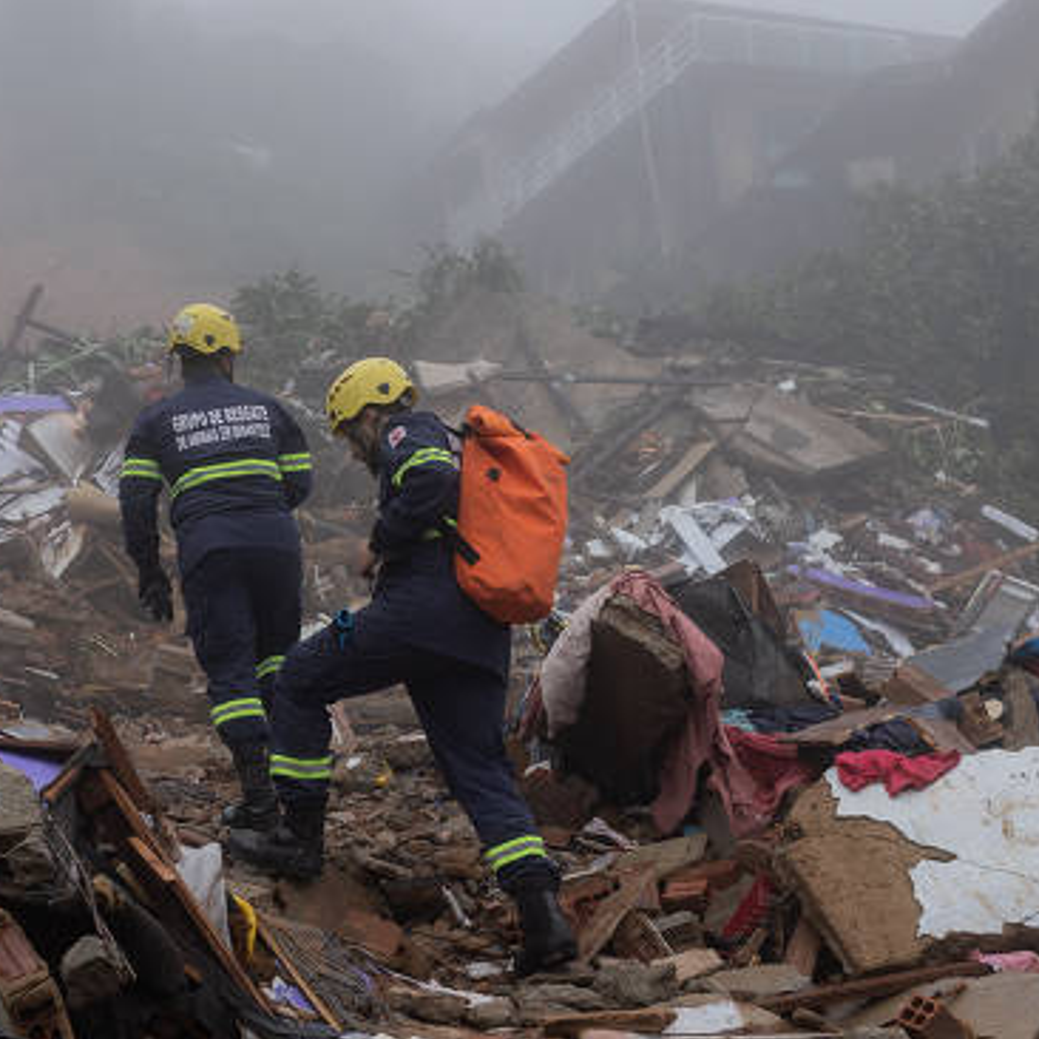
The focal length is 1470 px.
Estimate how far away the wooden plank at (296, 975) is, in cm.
398.2
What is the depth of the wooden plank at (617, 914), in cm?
490.2
